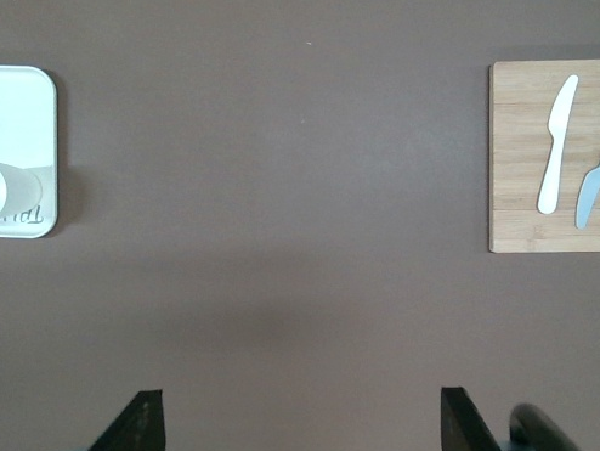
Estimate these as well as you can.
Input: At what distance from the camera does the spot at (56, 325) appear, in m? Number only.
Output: 0.65
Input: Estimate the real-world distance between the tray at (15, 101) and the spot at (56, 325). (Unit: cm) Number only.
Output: 30
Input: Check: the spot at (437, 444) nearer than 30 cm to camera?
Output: No
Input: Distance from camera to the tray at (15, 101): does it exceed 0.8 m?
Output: No
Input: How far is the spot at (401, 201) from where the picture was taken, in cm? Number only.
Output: 60
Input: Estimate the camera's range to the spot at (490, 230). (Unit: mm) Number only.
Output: 588
